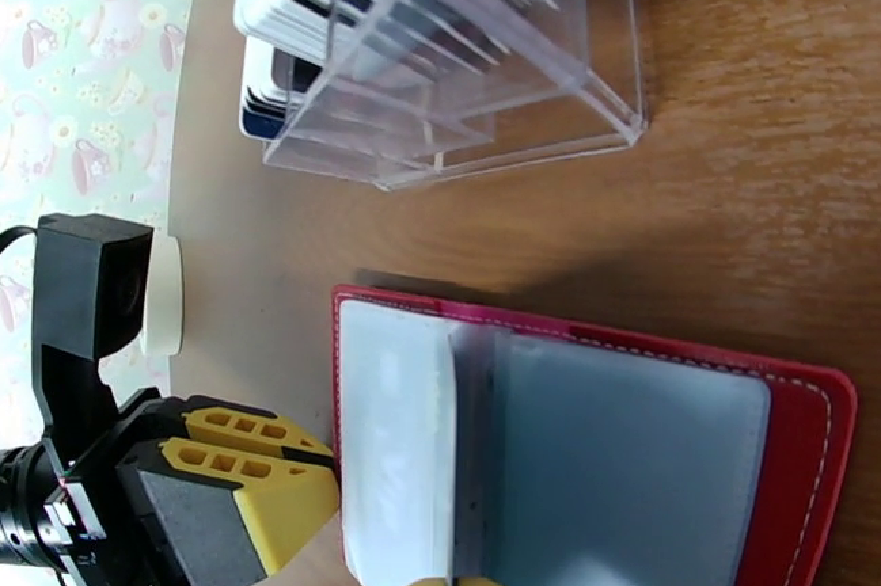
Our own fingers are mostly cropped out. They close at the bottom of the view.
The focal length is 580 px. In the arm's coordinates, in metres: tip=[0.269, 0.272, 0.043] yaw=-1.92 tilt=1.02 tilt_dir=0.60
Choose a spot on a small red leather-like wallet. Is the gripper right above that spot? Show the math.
Small red leather-like wallet: pixel (649, 480)
Going straight down, the gripper lands at: (583, 547)
Gap right in the image ≈ 0.014 m
Gap up in the image ≈ 0.017 m
Image right, in the arm's axes = (cos(yaw), sin(yaw)) = (cos(-1.92), sin(-1.92)) = (-0.342, -0.940)
Image up, in the arm's axes = (-sin(yaw), cos(yaw)) = (0.940, -0.342)
Move = gap right × image right + gap up × image up = 0.014 × (-0.342, -0.940) + 0.017 × (0.940, -0.342) = (0.011, -0.019) m
New position = tip + move = (0.269, 0.272) + (0.011, -0.019) = (0.280, 0.253) m
Length of the move = √(0.011² + (-0.019)²) = 0.022 m
Lined up (within 0.02 m)? 0.022 ≥ 0.02, so no
